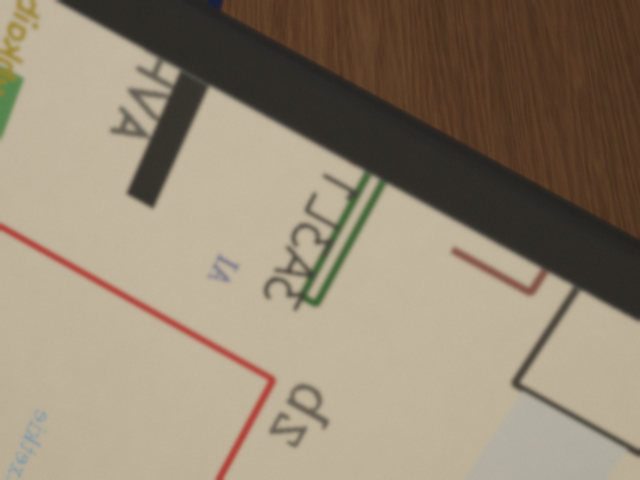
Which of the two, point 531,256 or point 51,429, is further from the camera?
point 51,429

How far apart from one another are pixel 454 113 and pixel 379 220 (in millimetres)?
268

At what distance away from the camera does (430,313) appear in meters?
0.162

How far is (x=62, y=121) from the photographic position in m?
0.166

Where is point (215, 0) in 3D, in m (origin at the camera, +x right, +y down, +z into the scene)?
(-0.028, -0.063, 0.282)

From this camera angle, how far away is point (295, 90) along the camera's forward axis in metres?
0.157

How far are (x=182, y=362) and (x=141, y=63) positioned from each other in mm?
49

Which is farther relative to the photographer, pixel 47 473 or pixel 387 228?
pixel 47 473

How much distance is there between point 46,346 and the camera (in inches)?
7.06

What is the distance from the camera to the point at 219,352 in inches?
6.79

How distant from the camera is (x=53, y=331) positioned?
0.585 ft

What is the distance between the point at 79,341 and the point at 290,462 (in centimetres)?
4.0

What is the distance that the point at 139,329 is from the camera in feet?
0.572

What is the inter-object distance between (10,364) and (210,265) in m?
0.042

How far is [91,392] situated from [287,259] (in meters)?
0.043

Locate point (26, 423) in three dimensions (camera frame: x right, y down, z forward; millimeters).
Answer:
(-51, 32, 185)

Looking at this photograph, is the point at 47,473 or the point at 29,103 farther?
the point at 47,473

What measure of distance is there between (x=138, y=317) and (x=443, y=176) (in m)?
0.055

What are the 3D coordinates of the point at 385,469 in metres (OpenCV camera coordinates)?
(0.011, 0.037, 0.173)

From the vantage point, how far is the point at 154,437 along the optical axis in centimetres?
18.0

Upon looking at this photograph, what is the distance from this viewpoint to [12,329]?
0.590 feet
